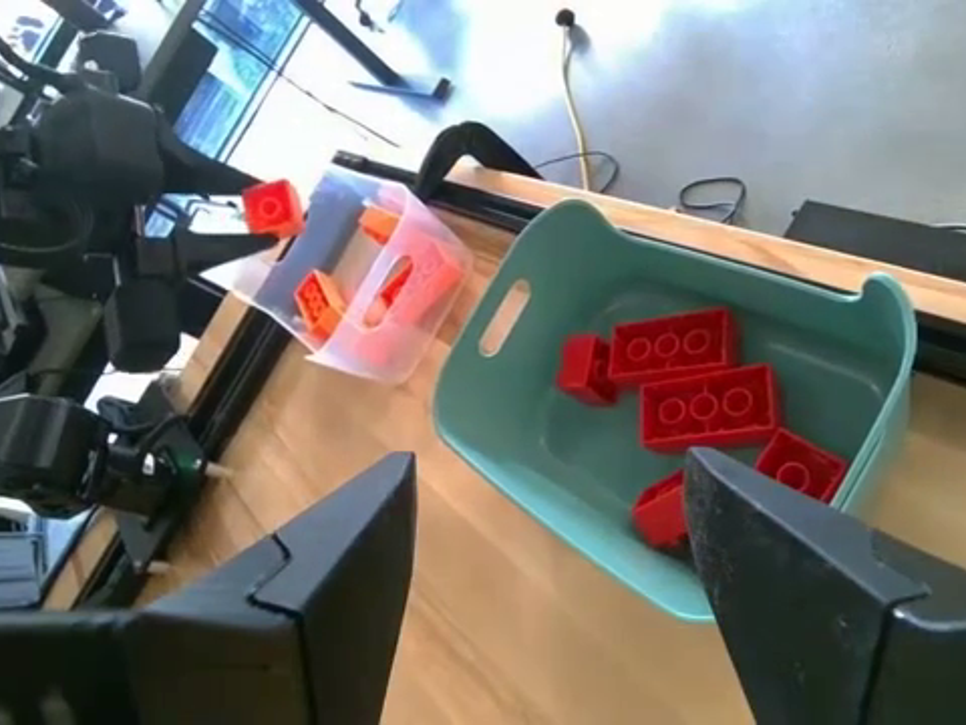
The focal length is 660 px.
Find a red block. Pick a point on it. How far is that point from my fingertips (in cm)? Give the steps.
Where the fingertips would meet: pixel (558, 476), depth ≈ 10.9 cm
Red block: pixel (713, 409), depth ≈ 31.9 cm
Forward = object depth − fingertip depth = 31.9 − 10.9 = 21.0 cm
Right of the fingertips ≈ 9.6 cm
Down from the fingertips ≈ 0.3 cm
Total distance = √(forward² + right² + down²) = √(21.0² + 9.6² + 0.3²) = 23.1 cm
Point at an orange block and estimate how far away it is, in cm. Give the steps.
Location: (274, 212)
Edges: (245, 215), (298, 205)
Size in the image = √((298 − 245)² + (215 − 205)²) = 54 px
Actual size ≈ 3.5 cm
Depth = focal length × actual size / size in the image = 660 × 3.5 / 54 = 42.8 cm
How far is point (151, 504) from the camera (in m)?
0.608
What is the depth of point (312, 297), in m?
0.593
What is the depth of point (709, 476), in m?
0.093
